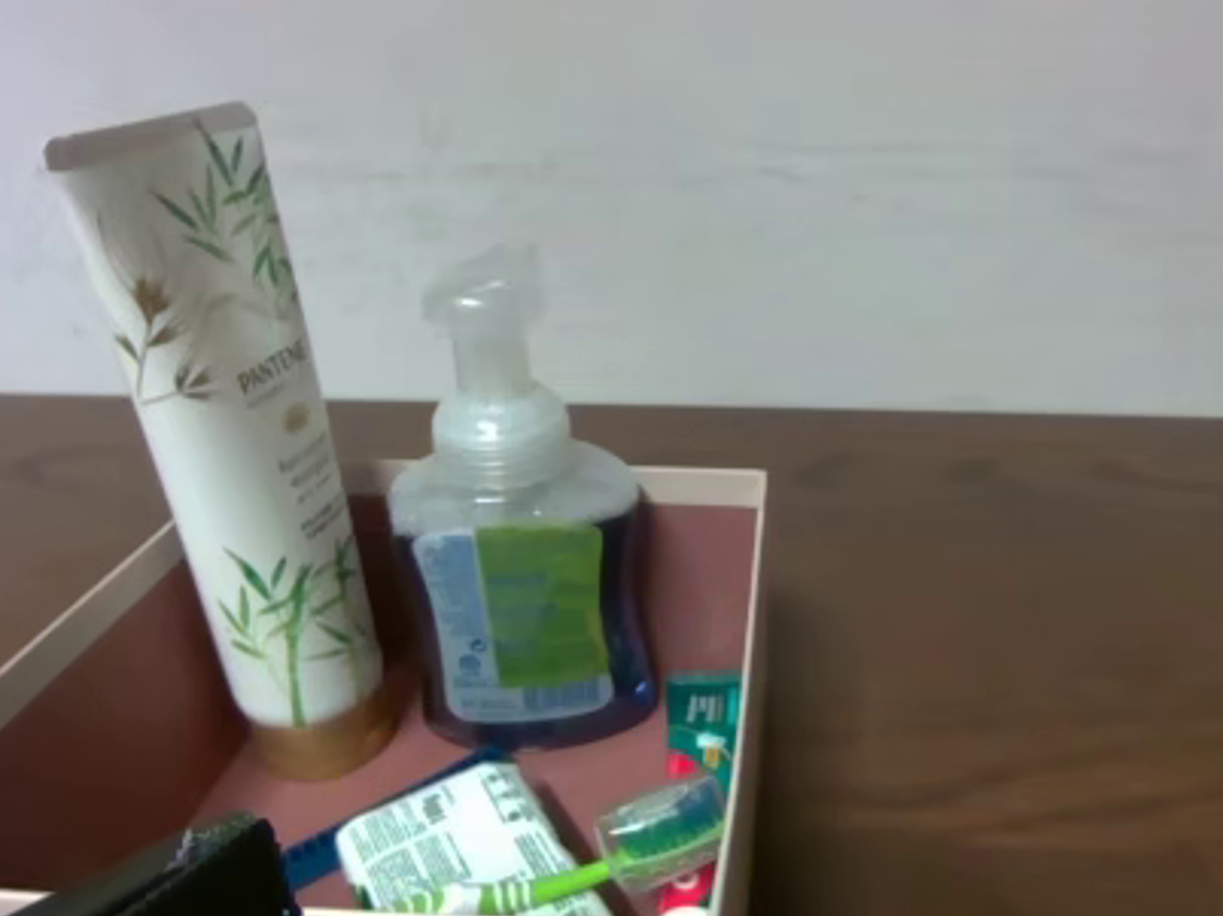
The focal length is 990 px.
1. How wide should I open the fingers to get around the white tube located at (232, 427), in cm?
~4.8 cm.
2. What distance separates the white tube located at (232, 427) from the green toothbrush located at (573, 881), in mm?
~152 mm.
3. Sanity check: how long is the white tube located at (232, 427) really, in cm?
~20.1 cm.
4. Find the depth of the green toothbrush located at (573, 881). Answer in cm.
~25.4 cm.
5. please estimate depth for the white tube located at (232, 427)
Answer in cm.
~26.6 cm.
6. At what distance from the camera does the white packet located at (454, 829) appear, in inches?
~10.9 in.
